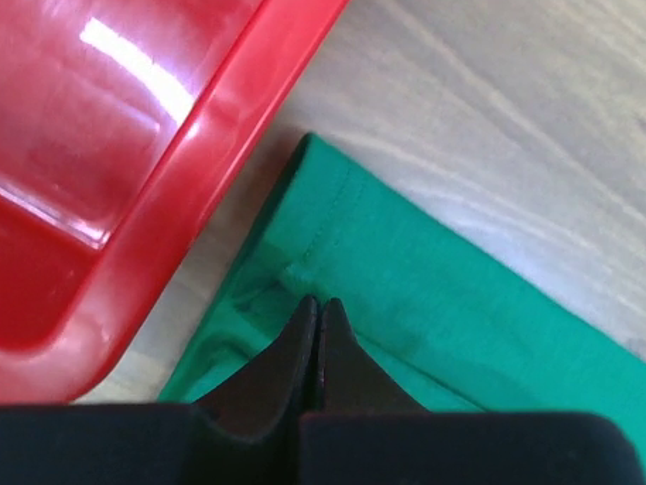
Prompt: What's the camera depth reading for pixel (580,296), in centimetres? Leave out the unit.
Response: 21.3

Prompt: Is pixel (202,164) farther from the camera than pixel (215,335), or is it the other way around?
Response: pixel (215,335)

Prompt: How much distance separates the camera from pixel (337,149), in centimetres? Leave out the unit.
Response: 18.7

Prompt: Of pixel (550,211) and pixel (98,328), which one is farther from the camera?
Response: pixel (550,211)

Prompt: distance pixel (583,348) and pixel (337,149)
Use centimetres. Leave out the unit.
Response: 12.4

Prompt: I'm wondering how far pixel (215,335) is from pixel (550,211). Use centimetres. Leave out the unit.
Response: 13.1

Prompt: In this picture, how far from the camera is pixel (583,348), in centimetres? Leave out the unit.
Response: 21.2

